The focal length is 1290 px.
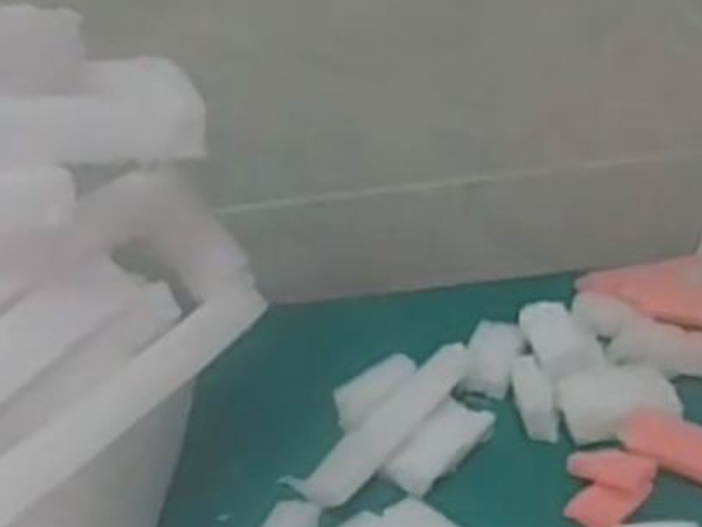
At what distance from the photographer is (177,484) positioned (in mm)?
681

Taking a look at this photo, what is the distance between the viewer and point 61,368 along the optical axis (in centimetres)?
55.1

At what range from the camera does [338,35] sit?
0.790 meters

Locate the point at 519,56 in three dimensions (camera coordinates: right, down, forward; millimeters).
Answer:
(104, -127, 808)

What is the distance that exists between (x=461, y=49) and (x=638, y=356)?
219 millimetres

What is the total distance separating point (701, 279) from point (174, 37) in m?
0.341

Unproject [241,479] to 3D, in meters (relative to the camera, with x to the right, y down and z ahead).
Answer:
(-0.058, 0.114, 0.678)

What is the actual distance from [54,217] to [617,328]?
0.353 meters

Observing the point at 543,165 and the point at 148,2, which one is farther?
the point at 543,165

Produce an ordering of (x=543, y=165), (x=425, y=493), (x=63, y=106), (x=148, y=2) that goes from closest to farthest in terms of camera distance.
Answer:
(x=63, y=106), (x=425, y=493), (x=148, y=2), (x=543, y=165)

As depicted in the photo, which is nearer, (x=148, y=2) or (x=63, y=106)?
(x=63, y=106)

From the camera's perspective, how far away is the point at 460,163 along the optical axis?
0.835 m

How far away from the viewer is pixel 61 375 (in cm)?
54.5

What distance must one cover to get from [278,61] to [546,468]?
29.2 cm

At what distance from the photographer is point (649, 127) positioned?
81.7 cm

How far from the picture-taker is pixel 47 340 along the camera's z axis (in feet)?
1.815

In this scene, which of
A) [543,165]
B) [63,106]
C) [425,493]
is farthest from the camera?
[543,165]

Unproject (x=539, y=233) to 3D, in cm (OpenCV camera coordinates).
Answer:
(12.5, -1.9, 84.9)

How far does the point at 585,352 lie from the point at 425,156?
0.181 m

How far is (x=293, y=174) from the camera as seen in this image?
2.686 ft

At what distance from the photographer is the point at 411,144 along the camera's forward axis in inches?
32.56

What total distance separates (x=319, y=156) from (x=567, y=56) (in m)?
0.165
